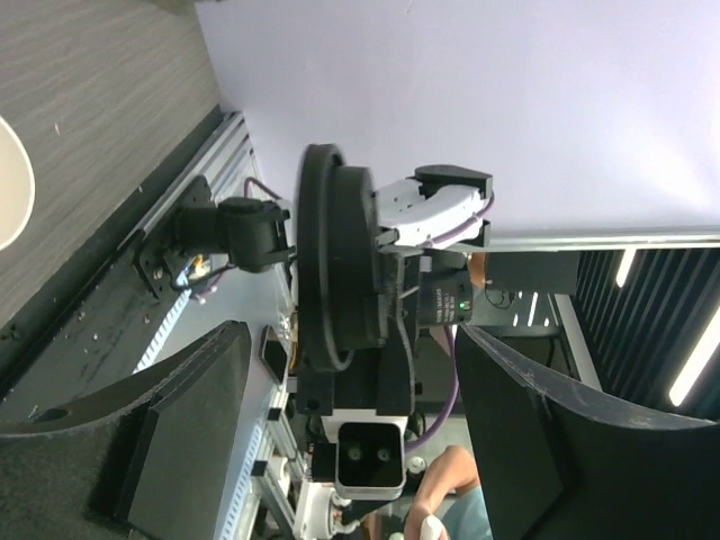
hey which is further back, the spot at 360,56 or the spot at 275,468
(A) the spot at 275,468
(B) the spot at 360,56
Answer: A
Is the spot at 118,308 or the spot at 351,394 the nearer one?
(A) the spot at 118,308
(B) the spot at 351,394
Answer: B
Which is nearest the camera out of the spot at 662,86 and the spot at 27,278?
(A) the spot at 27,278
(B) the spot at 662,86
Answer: A
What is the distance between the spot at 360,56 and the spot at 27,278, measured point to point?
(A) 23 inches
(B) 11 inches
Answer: A
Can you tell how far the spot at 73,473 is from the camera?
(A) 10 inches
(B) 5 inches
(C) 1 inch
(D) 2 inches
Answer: D
